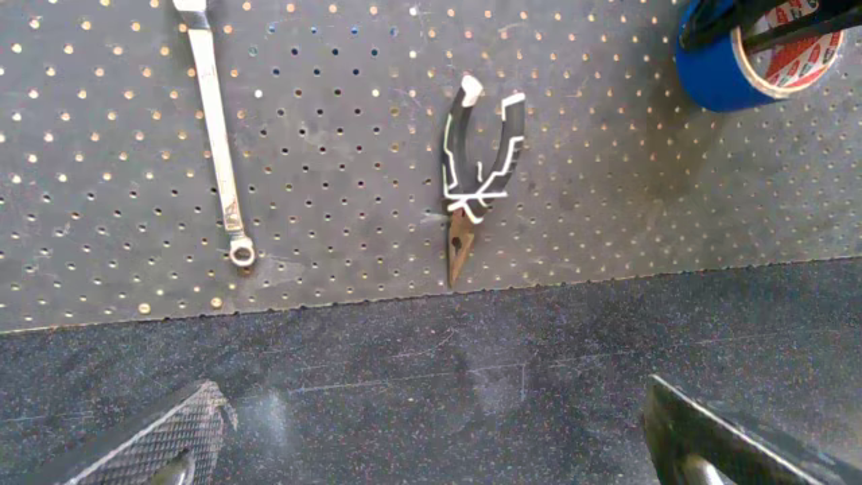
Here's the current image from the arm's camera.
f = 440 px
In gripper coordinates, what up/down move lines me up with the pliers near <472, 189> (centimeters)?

3.9cm down

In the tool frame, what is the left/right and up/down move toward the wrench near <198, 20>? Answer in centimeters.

14.9cm left and 7.8cm up

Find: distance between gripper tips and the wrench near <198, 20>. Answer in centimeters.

27.1cm

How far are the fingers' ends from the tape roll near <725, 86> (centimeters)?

32.1cm

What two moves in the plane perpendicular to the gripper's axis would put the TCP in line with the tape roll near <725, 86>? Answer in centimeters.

19.1cm right and 3.8cm up

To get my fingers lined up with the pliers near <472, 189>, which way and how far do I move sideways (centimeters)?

2.2cm right

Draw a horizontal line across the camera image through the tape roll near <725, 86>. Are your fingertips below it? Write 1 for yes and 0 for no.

1

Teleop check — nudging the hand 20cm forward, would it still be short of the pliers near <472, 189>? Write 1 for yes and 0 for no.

1

